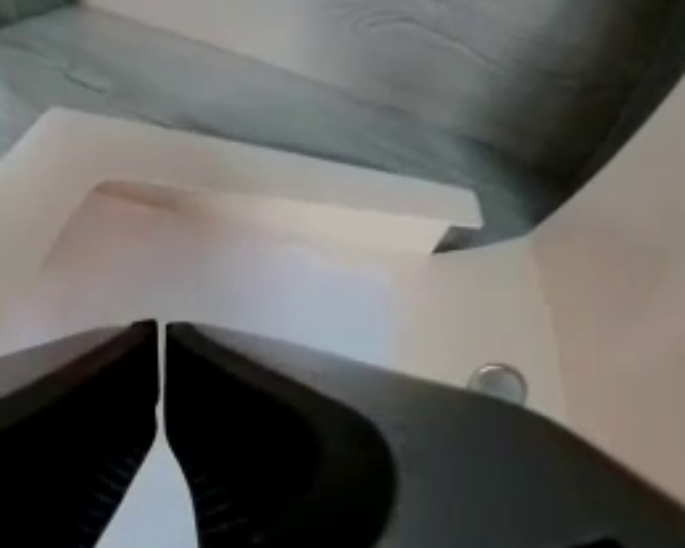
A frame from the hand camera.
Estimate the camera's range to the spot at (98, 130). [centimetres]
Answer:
17.8 centimetres
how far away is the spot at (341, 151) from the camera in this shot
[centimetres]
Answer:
32.1 centimetres
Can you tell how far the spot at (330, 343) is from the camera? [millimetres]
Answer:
228 millimetres
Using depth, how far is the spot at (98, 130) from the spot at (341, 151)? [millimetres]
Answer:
195 millimetres
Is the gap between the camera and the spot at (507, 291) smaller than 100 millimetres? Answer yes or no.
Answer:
no
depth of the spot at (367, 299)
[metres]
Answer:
0.246 metres
